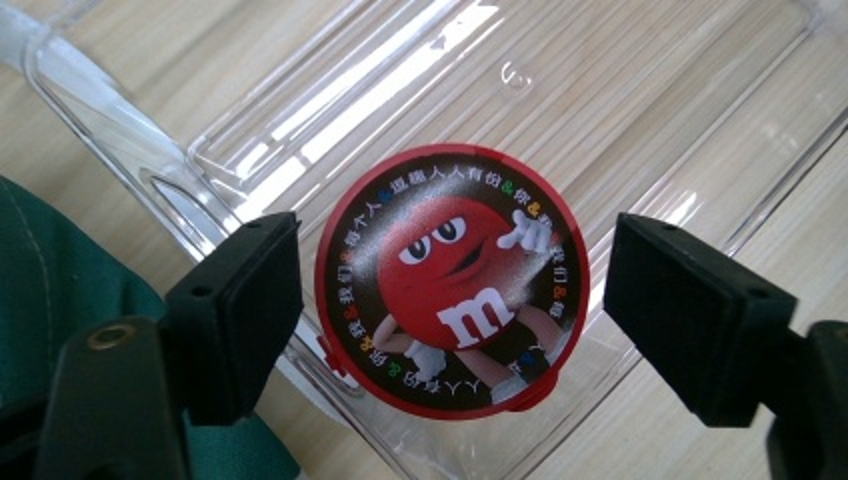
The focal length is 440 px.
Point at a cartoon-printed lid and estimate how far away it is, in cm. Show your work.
Pixel: (451, 275)
Endpoints: (452, 145), (452, 419)
Size in pixels = 419 - 145 = 274 px
Actual size ≈ 5.5 cm
Depth = focal length × actual size / size in pixels = 440 × 5.5 / 274 = 8.8 cm
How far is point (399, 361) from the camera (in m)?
0.085
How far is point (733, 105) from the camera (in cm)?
19.6
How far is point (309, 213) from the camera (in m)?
0.183
